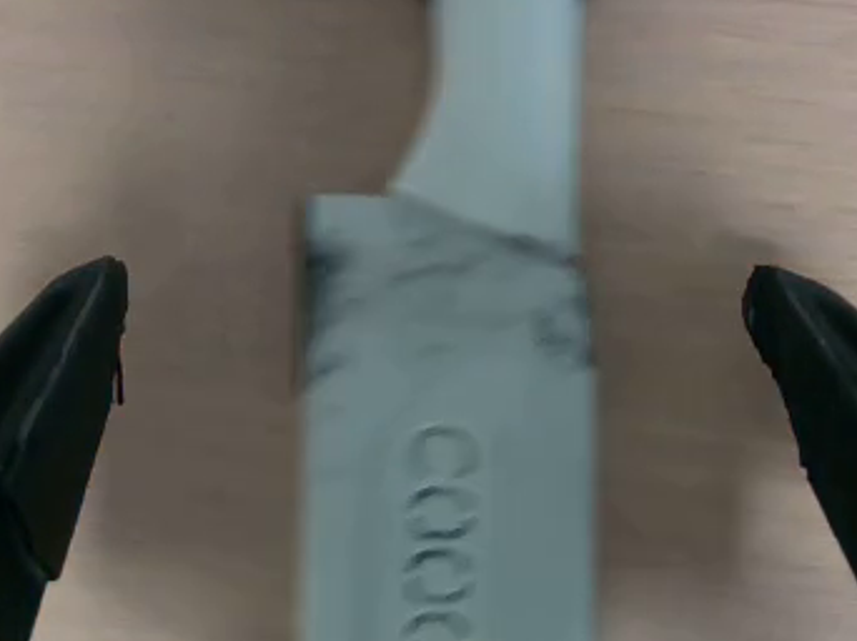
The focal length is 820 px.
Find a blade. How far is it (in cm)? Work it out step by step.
Pixel: (449, 359)
Edges: (306, 466), (591, 469)
Span in pixels = √((591 − 306)² + (469 − 466)²) = 285 px
True span ≈ 4.2 cm
Depth = focal length × true span / span in pixels = 820 × 4.2 / 285 = 12.1 cm
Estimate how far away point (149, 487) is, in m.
0.132
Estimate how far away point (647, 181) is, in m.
0.140
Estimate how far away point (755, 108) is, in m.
0.141
